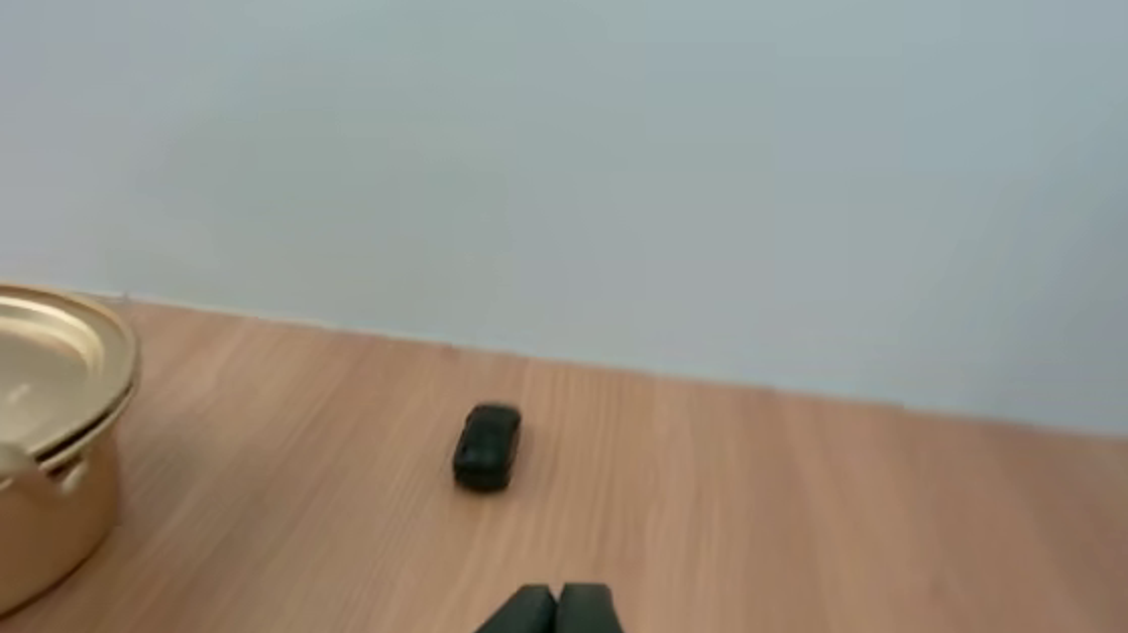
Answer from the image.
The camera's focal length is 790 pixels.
The real width of the car is roughly 3 cm.
Between the car and the pot, the one that lies farther from the camera is the car.
